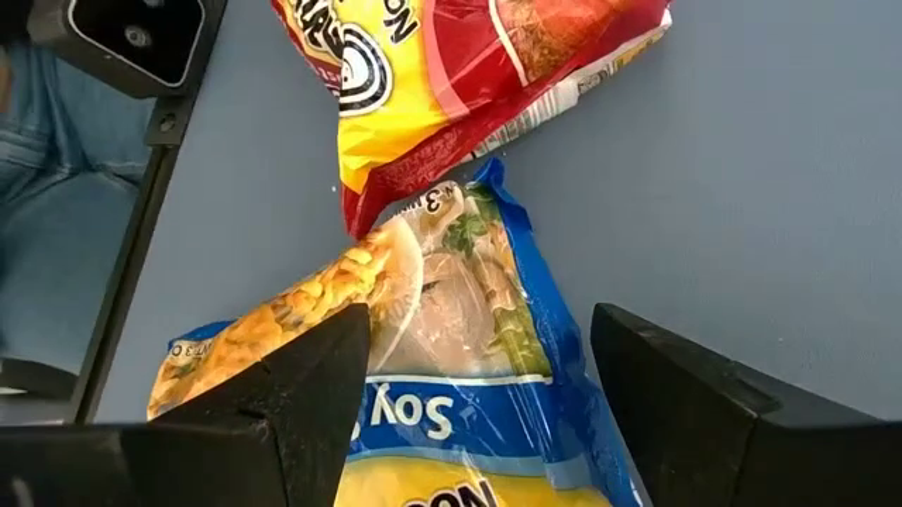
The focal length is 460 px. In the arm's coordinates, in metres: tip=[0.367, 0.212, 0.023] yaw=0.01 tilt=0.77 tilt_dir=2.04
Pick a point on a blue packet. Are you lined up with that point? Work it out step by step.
Blue packet: at (465, 338)
Going straight down, the gripper lands at: (495, 330)
Offset right in the picture ≈ -0.005 m
Offset up in the picture ≈ -0.003 m
Picture right, in the arm's axes = (cos(yaw), sin(yaw)) = (cos(0.01), sin(0.01)) = (1.000, 0.010)
Picture up, in the arm's axes = (-sin(yaw), cos(yaw)) = (-0.010, 1.000)
Move = offset right × picture right + offset up × picture up = -0.005 × (1.000, 0.010) + (-0.003) × (-0.010, 1.000) = (-0.005, -0.003) m
Goal = tip + move = (0.367, 0.212) + (-0.005, -0.003) = (0.362, 0.209) m
Length of the move = √((-0.005)² + (-0.003)²) = 0.006 m
Lined up (within 0.02 m)? 0.006 < 0.02, so yes
